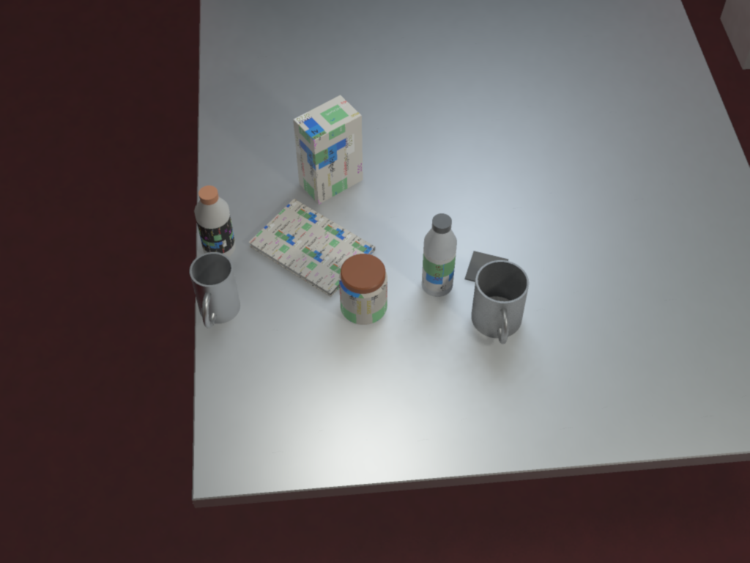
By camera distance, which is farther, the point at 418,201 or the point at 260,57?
the point at 260,57

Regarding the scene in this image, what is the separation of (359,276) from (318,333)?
0.13 m

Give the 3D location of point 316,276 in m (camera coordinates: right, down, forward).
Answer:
(-0.096, -0.008, 1.683)

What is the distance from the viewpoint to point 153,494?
8.116 feet

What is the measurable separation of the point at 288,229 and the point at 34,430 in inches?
46.76

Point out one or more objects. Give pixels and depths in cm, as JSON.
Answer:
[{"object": "jar", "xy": [363, 289], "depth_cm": 156.1}, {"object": "mug", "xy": [218, 296], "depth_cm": 158.4}]

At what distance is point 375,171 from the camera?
1833mm

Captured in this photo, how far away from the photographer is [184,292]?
282.6cm

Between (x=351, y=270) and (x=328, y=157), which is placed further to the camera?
(x=328, y=157)

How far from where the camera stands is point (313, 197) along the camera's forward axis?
5.872 feet

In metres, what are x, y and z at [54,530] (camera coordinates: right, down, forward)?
(-0.754, 0.585, 2.421)

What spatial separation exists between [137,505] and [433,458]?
1.19 meters

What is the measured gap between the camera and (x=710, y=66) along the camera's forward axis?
335.4 cm

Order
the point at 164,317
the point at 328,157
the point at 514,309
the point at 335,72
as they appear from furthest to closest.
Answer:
the point at 164,317
the point at 335,72
the point at 328,157
the point at 514,309

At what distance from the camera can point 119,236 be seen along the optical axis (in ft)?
9.66

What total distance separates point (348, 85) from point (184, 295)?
106.0cm

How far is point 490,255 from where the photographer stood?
5.633ft

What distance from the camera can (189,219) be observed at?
2.98 m
